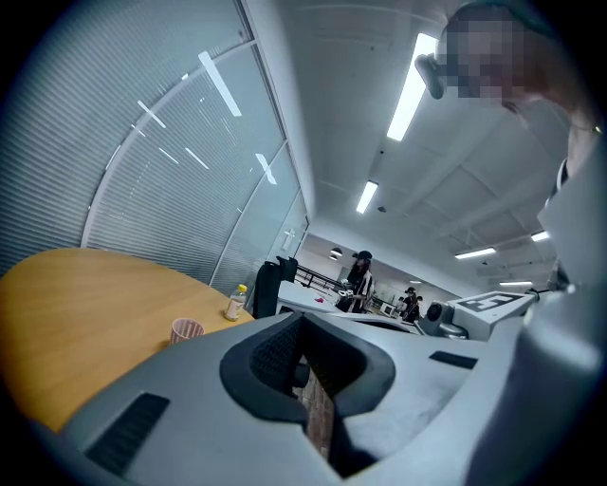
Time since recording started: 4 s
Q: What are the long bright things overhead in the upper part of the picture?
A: They are long, bright ceiling lights.
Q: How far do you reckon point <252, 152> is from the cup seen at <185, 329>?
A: ~1.40 m.
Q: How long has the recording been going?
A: 4 seconds
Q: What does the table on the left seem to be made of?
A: Wood, or something wood-like
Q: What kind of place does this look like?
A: It looks like a large indoor workspace with a white ceiling and several people in it.
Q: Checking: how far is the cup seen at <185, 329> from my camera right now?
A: ~0.30 m.
